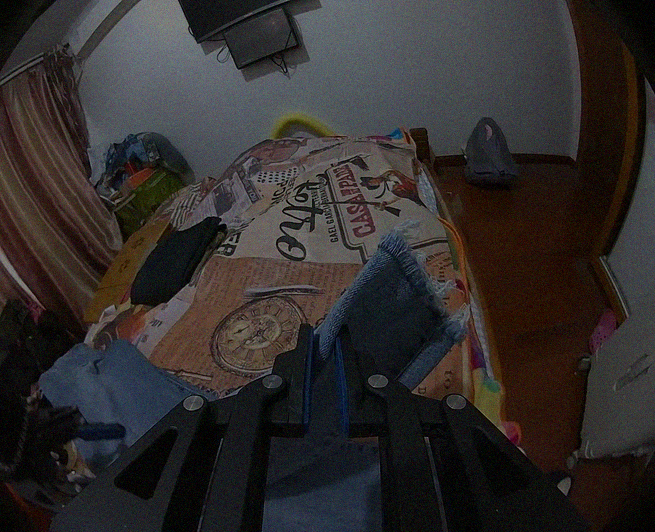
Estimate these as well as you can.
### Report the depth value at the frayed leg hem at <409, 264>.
11.2 centimetres.

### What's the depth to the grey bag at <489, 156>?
107.4 centimetres.

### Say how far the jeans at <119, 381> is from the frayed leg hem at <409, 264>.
41.5 centimetres.

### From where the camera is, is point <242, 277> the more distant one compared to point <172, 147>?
No.

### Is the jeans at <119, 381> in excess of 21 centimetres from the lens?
Yes.

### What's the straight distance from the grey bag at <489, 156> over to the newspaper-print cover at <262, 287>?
141.6 centimetres.

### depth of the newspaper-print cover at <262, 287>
39.8 centimetres.

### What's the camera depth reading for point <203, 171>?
168.1 centimetres.

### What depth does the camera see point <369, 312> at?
11.4 centimetres.

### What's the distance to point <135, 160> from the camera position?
132.4 centimetres.

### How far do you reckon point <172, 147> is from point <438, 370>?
199.1 centimetres.

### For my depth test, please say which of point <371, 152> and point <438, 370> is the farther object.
Point <371, 152>.

